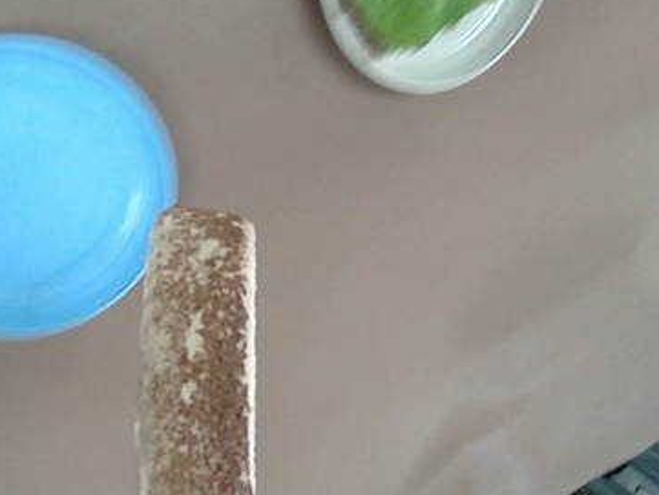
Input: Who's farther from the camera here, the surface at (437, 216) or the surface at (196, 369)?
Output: surface at (437, 216)
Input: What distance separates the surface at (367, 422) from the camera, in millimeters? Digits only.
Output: 700
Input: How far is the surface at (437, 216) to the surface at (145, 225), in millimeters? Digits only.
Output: 266
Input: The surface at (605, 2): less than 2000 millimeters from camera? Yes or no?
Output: Yes.
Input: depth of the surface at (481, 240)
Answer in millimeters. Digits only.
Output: 673
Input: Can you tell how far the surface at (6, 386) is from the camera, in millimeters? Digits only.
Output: 503
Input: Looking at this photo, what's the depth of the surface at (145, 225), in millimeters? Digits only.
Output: 494
